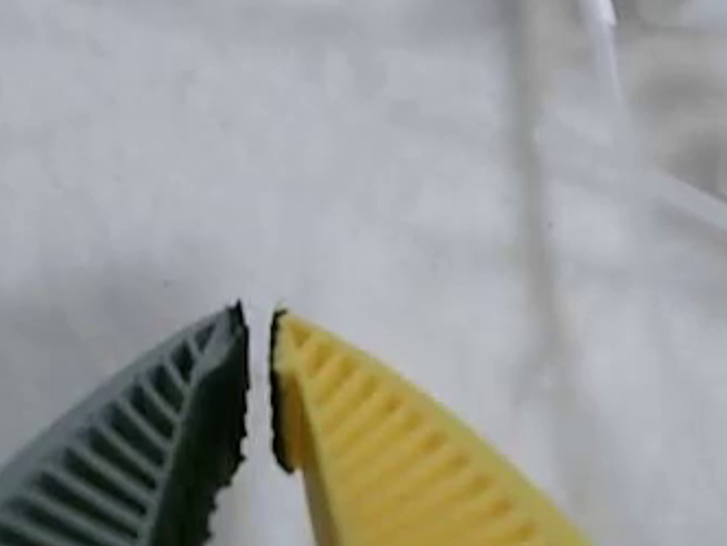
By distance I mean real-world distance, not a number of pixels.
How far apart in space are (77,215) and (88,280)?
10mm

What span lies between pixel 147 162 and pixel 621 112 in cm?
7.7

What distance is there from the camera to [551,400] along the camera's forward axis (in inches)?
6.53

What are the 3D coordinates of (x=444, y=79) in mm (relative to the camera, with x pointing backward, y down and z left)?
(-161, -32, -13)

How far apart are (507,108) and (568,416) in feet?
0.17

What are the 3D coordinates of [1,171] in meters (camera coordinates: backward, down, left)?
(-0.152, -0.016, 0.057)

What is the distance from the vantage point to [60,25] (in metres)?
0.15

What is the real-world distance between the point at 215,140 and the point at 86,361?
0.130 ft

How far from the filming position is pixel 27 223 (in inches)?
5.98

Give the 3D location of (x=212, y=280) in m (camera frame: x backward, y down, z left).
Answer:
(-0.155, 0.001, 0.024)

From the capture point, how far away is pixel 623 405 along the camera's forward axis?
16.9cm

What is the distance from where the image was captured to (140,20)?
0.495 feet

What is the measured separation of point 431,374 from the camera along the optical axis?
15.9 cm

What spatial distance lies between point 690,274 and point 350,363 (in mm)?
73

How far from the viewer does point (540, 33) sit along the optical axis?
16.5 cm

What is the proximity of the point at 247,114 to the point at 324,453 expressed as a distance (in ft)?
0.21

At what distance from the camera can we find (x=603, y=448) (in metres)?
0.17

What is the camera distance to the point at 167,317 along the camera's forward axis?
155mm
